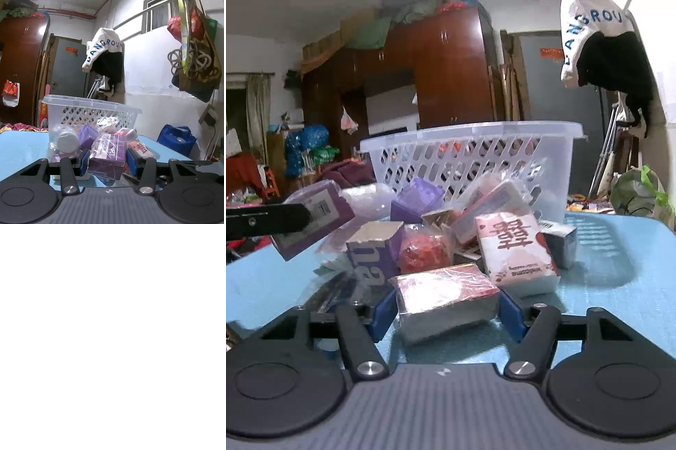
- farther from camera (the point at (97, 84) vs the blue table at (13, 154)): point at (97, 84)
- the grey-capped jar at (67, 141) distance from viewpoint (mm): 211
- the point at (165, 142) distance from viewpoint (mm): 743
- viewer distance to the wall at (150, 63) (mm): 1098
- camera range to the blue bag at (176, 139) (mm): 705
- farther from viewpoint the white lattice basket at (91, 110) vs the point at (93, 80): point at (93, 80)
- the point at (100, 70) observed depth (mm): 1361
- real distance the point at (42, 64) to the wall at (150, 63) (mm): 2222
